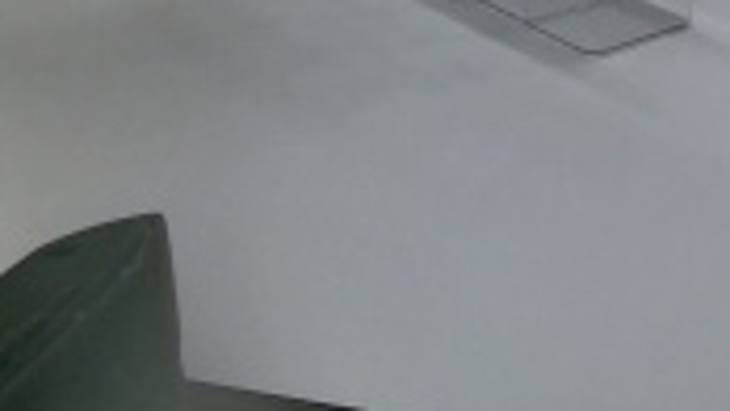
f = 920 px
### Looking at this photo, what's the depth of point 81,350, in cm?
Close to 7.4 cm.

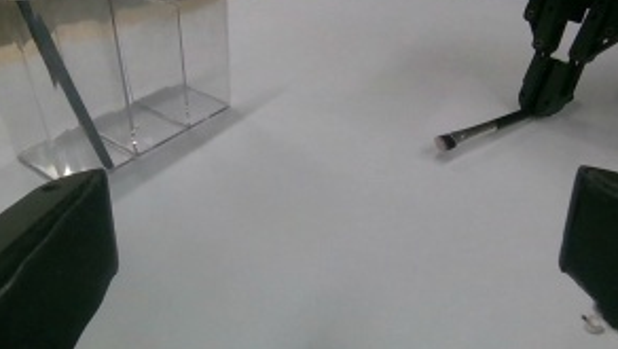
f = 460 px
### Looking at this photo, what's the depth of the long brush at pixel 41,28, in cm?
Close to 18.8 cm.

